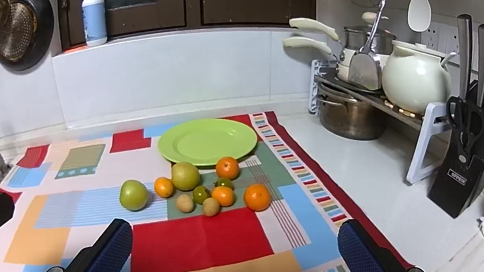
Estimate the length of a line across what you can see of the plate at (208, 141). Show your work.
Actual size ≈ 22.1 cm
Edges: (157, 146), (257, 139)
Size in the image = √((257 − 157)² + (146 − 139)²) = 100 px
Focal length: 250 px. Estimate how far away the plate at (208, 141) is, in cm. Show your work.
Depth = focal length × actual size / size in the image = 250 × 22.1 / 100 = 55.2 cm
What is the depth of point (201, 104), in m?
0.66
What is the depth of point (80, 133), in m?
0.58
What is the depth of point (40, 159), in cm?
51.2
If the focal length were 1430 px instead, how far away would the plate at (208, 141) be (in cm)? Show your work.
Depth = focal length × actual size / size in the image = 1430 × 22.1 / 100 = 316.0 cm
